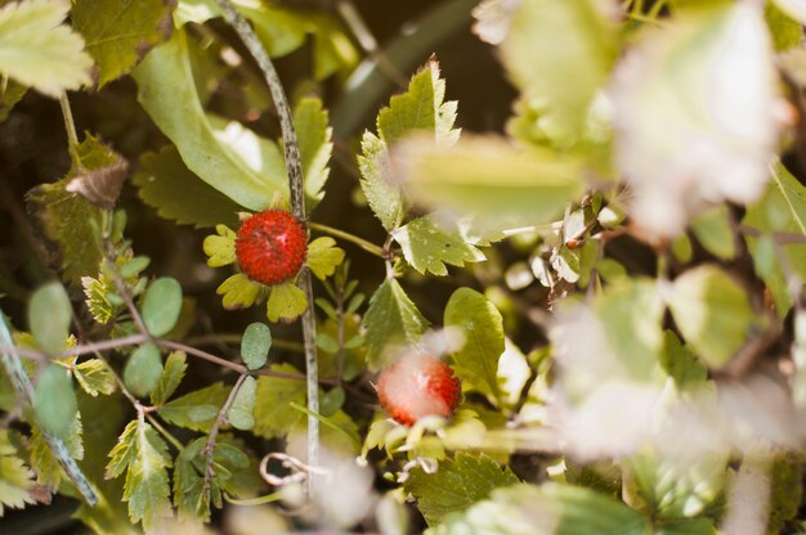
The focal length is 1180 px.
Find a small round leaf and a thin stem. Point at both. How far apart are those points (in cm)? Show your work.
Small round leaf: pixel (54, 400), depth ≈ 14.8 cm
Thin stem: pixel (215, 432), depth ≈ 16.8 cm
Difference in the image plane ≈ 1.8 cm
Depth difference = 16.8 − 14.8 = 2.0 cm
Total distance = √(difference in the image plane² + depth difference²) = √(1.8² + 2.0²) = 2.7 cm
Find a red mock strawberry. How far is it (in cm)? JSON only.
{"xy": [419, 389], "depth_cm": 16.9}
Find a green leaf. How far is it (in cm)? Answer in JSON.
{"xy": [198, 129], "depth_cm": 19.3}
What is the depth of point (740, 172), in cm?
11.8
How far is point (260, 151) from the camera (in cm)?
19.4
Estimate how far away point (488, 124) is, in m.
0.243
